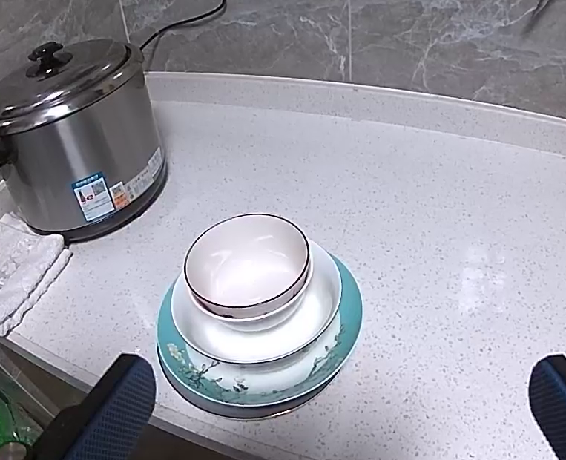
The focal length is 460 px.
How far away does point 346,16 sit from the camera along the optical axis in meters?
0.66

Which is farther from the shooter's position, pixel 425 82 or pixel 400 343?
pixel 425 82

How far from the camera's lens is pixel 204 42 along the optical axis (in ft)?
2.58

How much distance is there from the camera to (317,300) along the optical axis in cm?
41.9

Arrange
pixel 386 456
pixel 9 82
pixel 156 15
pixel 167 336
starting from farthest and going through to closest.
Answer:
1. pixel 156 15
2. pixel 9 82
3. pixel 167 336
4. pixel 386 456

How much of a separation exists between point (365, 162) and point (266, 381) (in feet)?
1.27

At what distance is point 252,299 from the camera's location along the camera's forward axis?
1.343 feet

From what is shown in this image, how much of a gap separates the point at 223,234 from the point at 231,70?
476 millimetres

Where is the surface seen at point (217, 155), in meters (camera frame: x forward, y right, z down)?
(0.720, -0.106, -0.118)

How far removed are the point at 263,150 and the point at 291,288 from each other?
1.278 feet

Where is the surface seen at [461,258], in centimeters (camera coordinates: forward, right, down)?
(51.4, 21.1, 3.5)

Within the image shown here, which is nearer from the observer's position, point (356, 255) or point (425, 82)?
point (356, 255)

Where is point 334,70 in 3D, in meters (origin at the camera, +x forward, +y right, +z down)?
(0.733, 0.082, -0.269)

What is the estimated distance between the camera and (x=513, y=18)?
21.74 inches

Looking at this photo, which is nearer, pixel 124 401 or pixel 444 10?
pixel 124 401

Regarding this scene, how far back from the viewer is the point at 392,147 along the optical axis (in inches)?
27.34

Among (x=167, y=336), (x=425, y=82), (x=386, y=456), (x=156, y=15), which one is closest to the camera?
(x=386, y=456)

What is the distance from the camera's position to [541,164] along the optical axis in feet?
2.08

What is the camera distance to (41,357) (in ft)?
1.53

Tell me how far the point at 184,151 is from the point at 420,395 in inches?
21.03

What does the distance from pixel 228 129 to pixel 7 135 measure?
15.37 inches

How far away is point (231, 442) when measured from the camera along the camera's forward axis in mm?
382

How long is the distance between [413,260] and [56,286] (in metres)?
0.46
